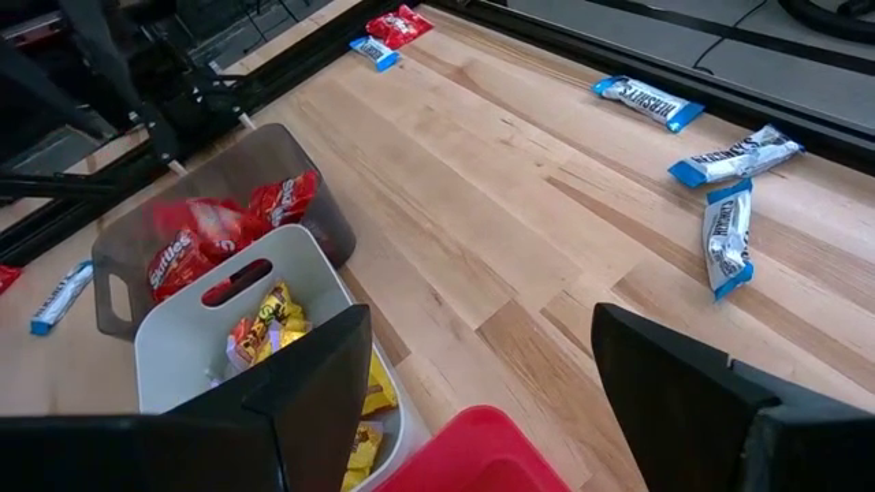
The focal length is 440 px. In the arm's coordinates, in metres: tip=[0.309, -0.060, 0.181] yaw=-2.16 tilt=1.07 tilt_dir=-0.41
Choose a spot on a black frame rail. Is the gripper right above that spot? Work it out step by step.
Black frame rail: pixel (840, 141)
Where the gripper would land: (568, 480)
Error right in the picture ≈ 0.224 m
Error up in the picture ≈ 0.196 m
Picture right, in the arm's axes = (cos(yaw), sin(yaw)) = (cos(-2.16), sin(-2.16)) = (-0.556, -0.831)
Picture up, in the arm's axes = (-sin(yaw), cos(yaw)) = (0.831, -0.556)
Move = error right · picture right + error up · picture up = 0.224 · (-0.556, -0.831) + 0.196 · (0.831, -0.556) = (0.038, -0.295) m
Target = tip + move = (0.309, -0.060) + (0.038, -0.295) = (0.347, -0.355) m
Distance to move = √(0.038² + (-0.295)²) = 0.297 m
Lined up (within 0.02 m)? 0.297 ≥ 0.02, so no
